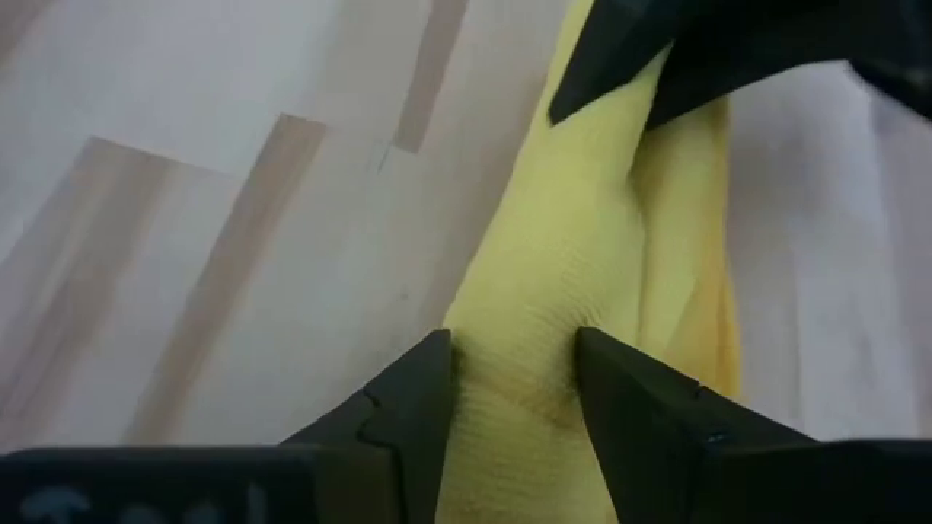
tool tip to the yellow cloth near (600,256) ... 3.2 centimetres
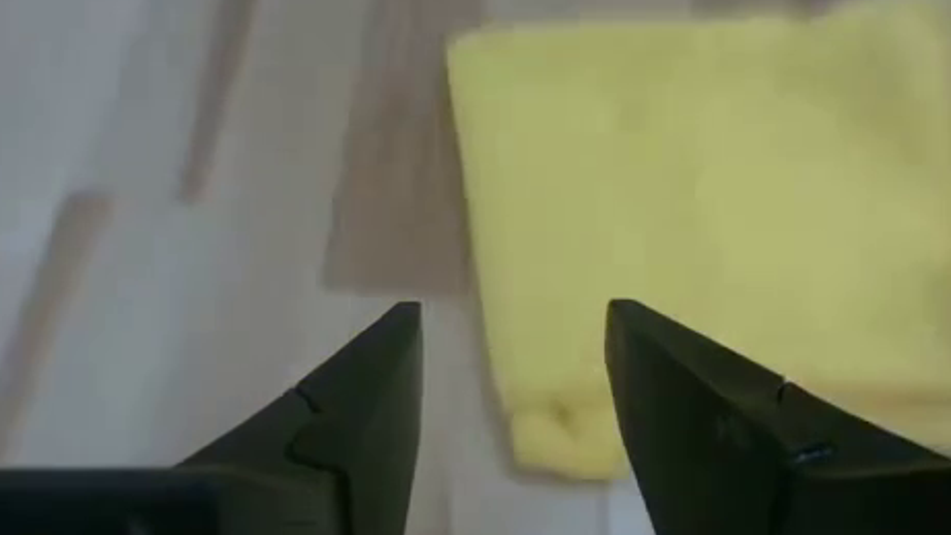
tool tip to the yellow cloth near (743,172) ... 15.4 centimetres
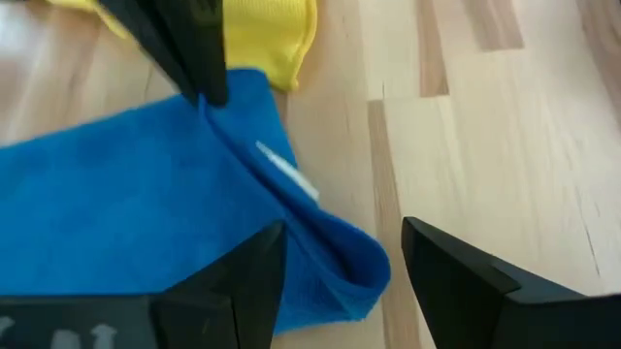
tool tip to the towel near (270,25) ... 13.2 centimetres
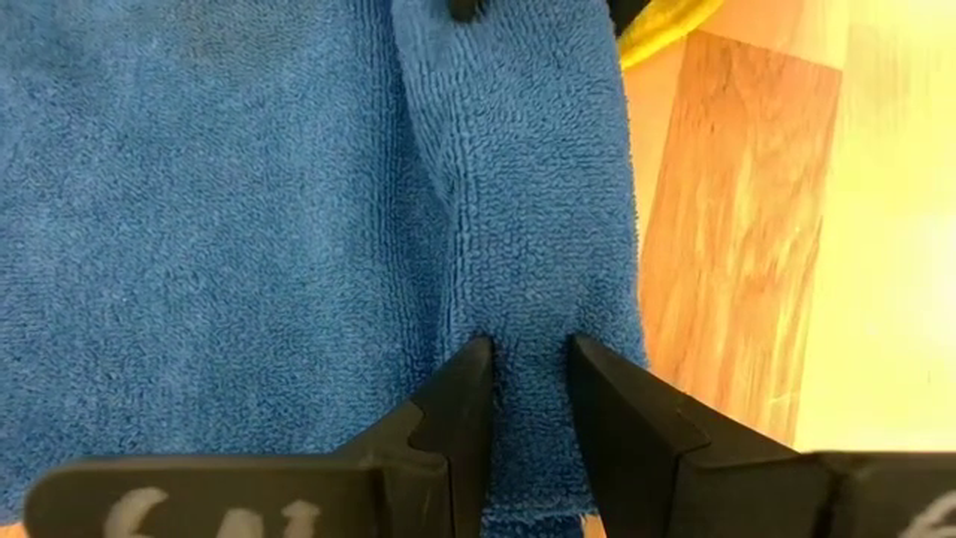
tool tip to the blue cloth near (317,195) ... 6.4 centimetres
